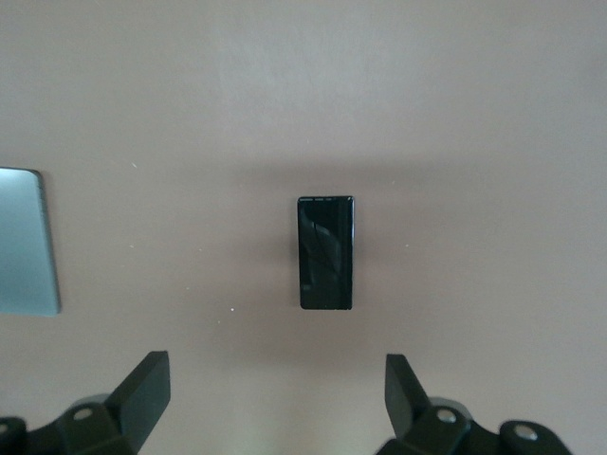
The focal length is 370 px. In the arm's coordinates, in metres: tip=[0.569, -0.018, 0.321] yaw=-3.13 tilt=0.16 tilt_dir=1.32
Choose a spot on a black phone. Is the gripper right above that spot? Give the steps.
Black phone: pixel (325, 217)
Where the gripper would land: (304, 210)
Error right in the image ≈ 0.026 m
Error up in the image ≈ -0.009 m
Image right, in the arm's axes = (cos(yaw), sin(yaw)) = (cos(-3.13), sin(-3.13)) = (-1.000, -0.012)
Image up, in the arm's axes = (-sin(yaw), cos(yaw)) = (0.012, -1.000)
Move = error right × image right + error up × image up = 0.026 × (-1.000, -0.012) + (-0.009) × (0.012, -1.000) = (-0.026, 0.009) m
Goal = tip + move = (0.569, -0.018) + (-0.026, 0.009) = (0.543, -0.009) m
Distance to move = √((-0.026)² + 0.009²) = 0.028 m
Lined up (within 0.02 m)? 0.028 ≥ 0.02, so no
